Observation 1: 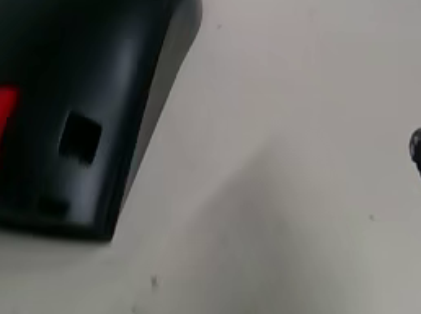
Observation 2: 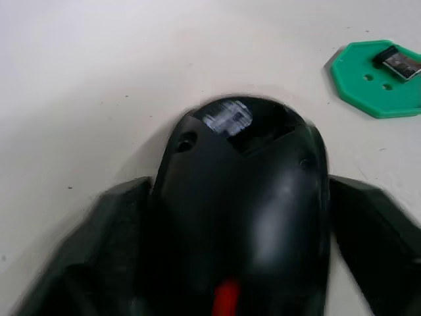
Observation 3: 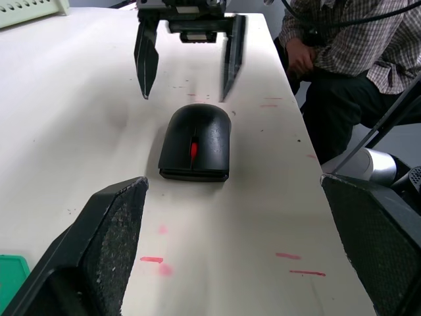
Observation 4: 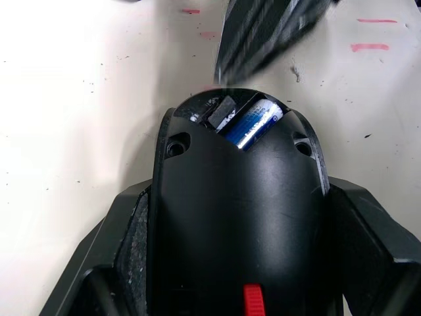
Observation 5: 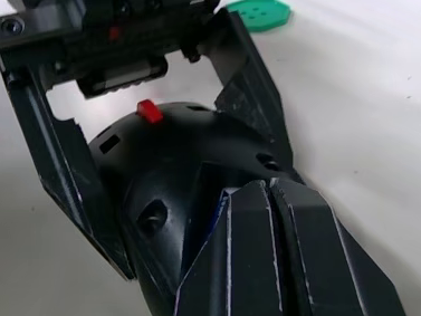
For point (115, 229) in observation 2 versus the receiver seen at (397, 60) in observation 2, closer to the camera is point (115, 229) in observation 2.
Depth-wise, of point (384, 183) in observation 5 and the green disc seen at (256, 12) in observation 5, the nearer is point (384, 183) in observation 5.
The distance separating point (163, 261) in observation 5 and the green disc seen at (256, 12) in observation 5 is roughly 0.199m.
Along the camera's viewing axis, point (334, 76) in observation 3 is 0.887m out.
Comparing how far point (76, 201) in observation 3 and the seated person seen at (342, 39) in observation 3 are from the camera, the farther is the seated person seen at (342, 39) in observation 3.
